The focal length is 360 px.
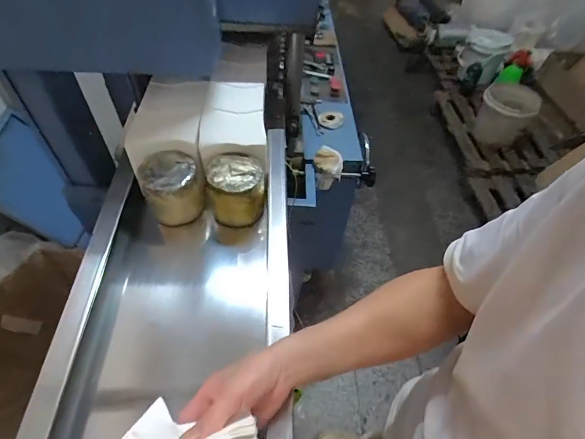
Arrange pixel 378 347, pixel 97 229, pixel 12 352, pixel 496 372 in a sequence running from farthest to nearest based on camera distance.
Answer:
pixel 12 352 > pixel 97 229 > pixel 378 347 > pixel 496 372

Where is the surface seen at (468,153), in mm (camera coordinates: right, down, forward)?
(1101, -411, 2263)

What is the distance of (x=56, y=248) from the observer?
0.81 metres

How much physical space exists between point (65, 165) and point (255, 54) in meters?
0.50

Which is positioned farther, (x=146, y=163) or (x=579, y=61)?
(x=579, y=61)

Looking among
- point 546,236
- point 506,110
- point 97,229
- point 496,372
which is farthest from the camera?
point 506,110

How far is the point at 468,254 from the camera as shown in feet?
1.28

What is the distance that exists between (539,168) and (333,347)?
7.111 ft

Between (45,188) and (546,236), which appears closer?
(546,236)

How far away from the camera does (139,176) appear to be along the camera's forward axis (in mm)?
607

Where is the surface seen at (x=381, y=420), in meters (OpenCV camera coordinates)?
(0.323, 0.733, 1.314)

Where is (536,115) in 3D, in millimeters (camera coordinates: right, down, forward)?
(1390, -590, 2056)

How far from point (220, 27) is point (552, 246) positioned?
72.4 cm

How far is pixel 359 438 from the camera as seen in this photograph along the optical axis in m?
1.28

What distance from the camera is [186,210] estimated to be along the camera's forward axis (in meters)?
0.63

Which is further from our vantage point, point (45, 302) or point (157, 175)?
point (45, 302)

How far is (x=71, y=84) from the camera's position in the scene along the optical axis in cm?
76.0

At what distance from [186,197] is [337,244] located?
1.22 meters

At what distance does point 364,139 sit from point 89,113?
2.628 ft

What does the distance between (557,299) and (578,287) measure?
0.064ft

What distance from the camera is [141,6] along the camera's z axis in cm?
74.5

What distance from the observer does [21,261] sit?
0.77 meters

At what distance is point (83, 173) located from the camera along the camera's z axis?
856 mm
